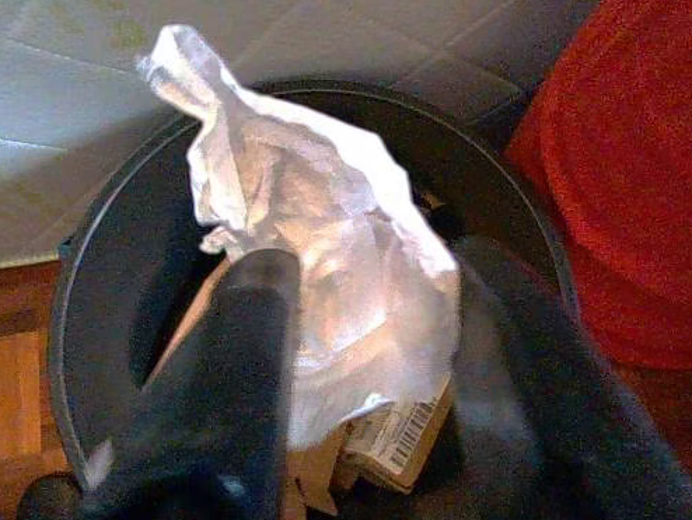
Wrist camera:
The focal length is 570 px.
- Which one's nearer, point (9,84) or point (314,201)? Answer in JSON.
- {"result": "point (314,201)"}
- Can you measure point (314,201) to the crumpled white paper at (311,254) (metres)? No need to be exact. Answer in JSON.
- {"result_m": 0.01}
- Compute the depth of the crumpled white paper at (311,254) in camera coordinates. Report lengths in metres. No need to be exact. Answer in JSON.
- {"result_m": 0.12}
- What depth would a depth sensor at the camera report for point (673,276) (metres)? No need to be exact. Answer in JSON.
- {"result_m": 0.30}
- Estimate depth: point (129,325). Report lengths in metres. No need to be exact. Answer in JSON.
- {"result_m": 0.35}
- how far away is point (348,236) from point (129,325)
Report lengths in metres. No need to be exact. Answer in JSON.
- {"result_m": 0.27}
